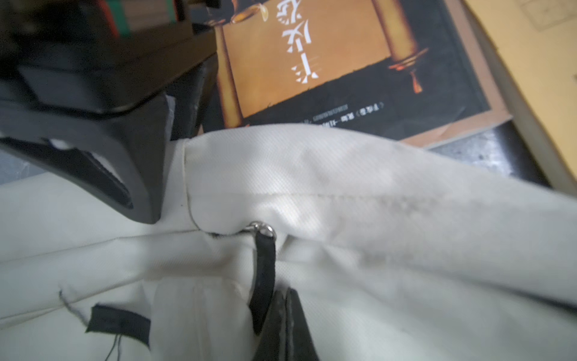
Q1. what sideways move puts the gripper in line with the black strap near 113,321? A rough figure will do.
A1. Approximately 9 centimetres left.

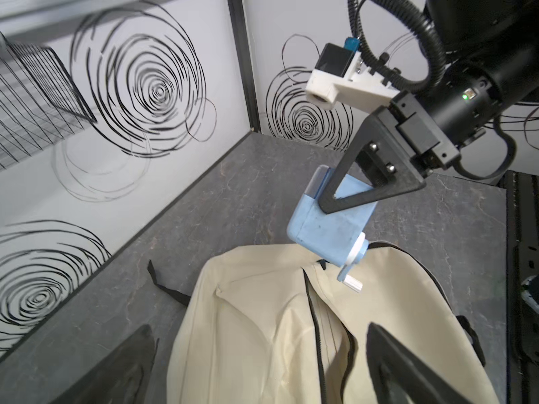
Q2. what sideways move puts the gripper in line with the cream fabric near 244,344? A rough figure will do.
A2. Approximately 2 centimetres left.

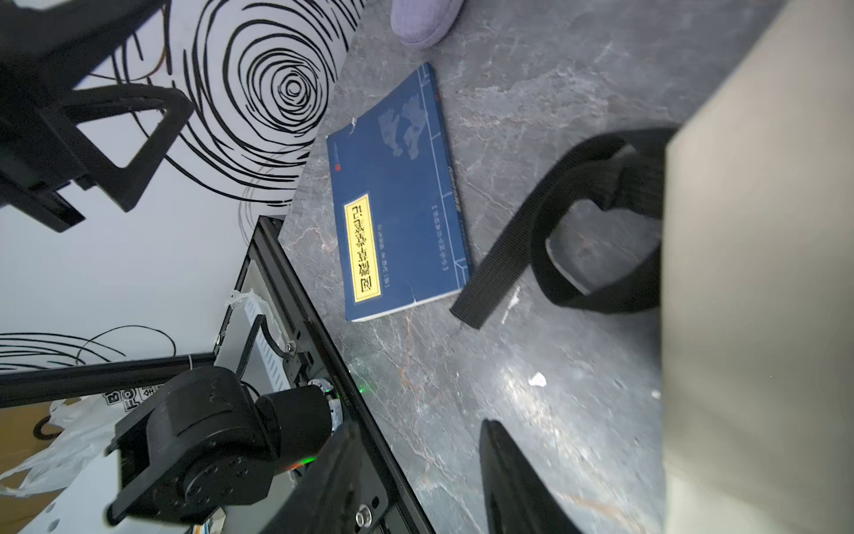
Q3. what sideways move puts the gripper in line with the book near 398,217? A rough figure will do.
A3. Approximately 2 centimetres left.

